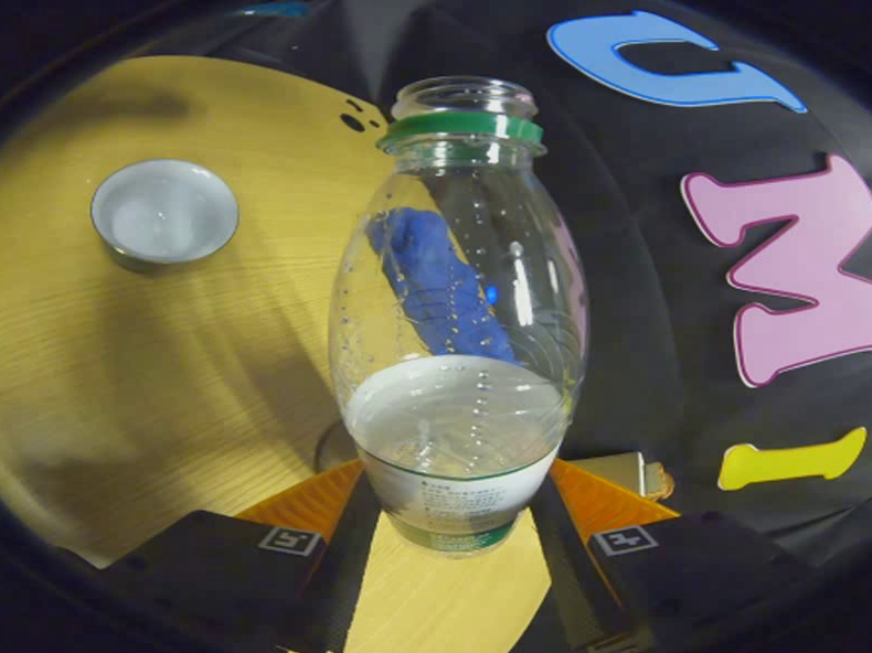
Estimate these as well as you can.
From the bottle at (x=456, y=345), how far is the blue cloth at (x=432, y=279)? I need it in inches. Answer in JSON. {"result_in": 0.7}
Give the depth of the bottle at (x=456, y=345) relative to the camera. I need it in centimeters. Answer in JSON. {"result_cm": 7.2}
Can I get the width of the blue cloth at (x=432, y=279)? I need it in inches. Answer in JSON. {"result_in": 0.7}
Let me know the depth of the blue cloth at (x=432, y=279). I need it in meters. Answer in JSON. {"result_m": 0.069}
